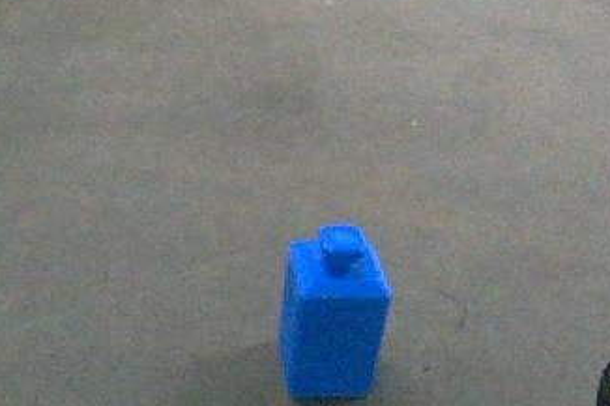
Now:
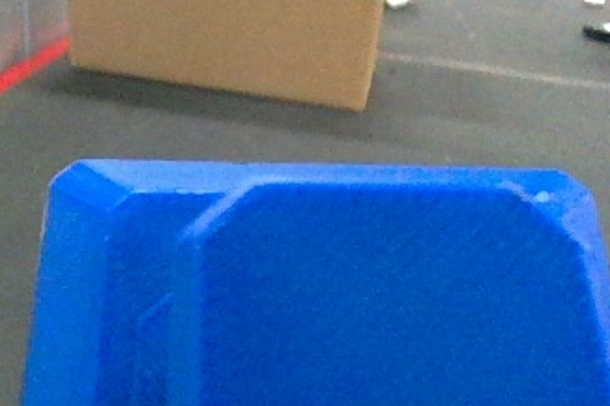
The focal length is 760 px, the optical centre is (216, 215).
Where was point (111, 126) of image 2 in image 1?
[11, 0]
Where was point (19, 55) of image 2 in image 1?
out of view
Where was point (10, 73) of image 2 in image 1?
out of view
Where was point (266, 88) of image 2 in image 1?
out of view
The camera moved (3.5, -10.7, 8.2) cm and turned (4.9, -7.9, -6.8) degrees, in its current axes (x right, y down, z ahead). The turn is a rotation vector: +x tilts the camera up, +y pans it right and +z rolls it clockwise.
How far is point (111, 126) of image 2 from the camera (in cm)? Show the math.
Same point in image 1: (11, 0)
Lens distortion: small
Corrected for the turn = (11, 0) rotated by (-4.9, 7.9, 6.8) degrees = (145, 57)
Parallax in y = 57 − 126 = -69 px
Pixels from centre = 57 − 215 = -158 px
Depth = (focal length × move down − pixels from centre × move ahead) ÷ parallax = (760 × (-10.7) − (-158) × 8.2) ÷ (-69) = (-8132 − (-1295.6)) ÷ (-69) = -6836.4 ÷ (-69) = 99.1 cm
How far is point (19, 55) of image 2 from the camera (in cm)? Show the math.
Same point in image 1: out of view, so can't triangulate
Depth ≈ 122.7 cm
